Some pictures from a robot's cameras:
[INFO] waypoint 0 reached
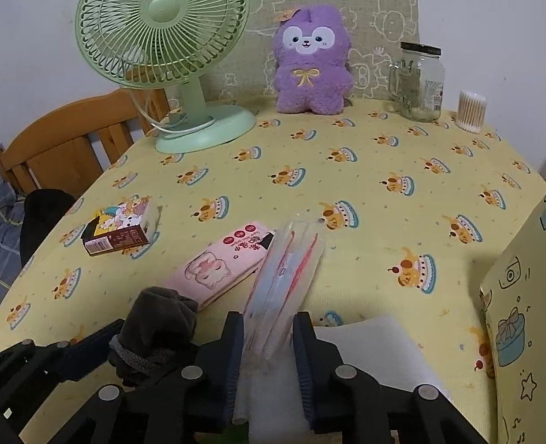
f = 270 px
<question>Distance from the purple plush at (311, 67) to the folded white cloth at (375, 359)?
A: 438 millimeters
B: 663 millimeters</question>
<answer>A</answer>
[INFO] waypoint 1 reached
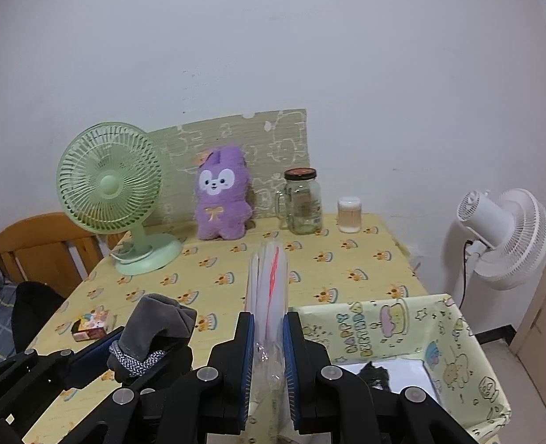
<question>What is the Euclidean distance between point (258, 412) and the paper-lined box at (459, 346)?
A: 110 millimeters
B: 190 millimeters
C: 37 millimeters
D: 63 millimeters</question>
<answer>B</answer>
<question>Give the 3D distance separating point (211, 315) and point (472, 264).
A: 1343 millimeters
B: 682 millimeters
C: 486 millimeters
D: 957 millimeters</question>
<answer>B</answer>
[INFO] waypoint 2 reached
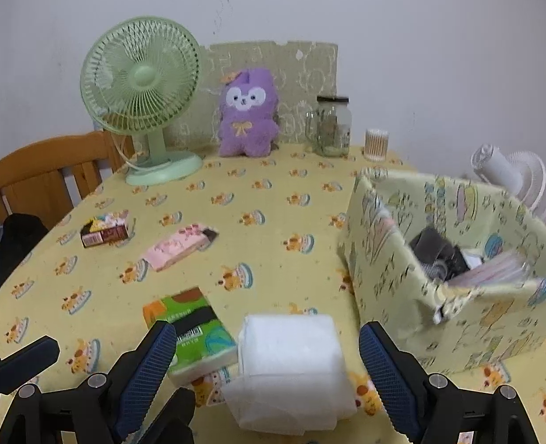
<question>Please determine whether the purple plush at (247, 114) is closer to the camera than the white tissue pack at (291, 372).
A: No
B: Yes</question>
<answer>A</answer>
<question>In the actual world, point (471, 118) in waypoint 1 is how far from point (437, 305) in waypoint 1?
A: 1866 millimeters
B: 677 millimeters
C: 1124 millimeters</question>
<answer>B</answer>
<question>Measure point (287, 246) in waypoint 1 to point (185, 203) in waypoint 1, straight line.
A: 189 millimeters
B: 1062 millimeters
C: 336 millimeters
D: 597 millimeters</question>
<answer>C</answer>
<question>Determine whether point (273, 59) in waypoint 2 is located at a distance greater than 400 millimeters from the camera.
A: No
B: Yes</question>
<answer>B</answer>
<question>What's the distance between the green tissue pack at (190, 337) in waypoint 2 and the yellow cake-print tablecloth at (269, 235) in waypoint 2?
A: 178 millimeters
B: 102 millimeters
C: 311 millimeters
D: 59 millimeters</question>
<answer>A</answer>
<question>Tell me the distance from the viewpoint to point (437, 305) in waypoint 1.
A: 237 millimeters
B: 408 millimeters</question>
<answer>A</answer>
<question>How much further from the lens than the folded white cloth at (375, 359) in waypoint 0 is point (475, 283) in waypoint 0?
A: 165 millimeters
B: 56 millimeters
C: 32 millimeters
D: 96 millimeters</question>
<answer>B</answer>
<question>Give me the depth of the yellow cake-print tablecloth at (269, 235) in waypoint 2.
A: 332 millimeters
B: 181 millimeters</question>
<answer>A</answer>
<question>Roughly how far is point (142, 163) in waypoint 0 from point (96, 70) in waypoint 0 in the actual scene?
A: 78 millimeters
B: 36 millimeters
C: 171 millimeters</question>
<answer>C</answer>
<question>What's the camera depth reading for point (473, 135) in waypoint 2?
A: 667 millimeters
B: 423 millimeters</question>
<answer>A</answer>
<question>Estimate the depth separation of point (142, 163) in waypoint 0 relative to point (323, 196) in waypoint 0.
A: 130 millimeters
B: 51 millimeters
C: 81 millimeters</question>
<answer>A</answer>
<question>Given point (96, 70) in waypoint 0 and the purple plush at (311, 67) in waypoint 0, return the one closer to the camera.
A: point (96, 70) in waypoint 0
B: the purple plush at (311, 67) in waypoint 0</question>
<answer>A</answer>
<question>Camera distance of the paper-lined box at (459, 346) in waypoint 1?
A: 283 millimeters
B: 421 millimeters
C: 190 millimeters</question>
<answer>C</answer>
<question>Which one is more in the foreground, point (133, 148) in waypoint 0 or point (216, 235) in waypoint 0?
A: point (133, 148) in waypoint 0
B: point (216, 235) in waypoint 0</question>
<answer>B</answer>
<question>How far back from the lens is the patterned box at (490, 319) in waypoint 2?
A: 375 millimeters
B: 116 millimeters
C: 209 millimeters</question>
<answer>B</answer>
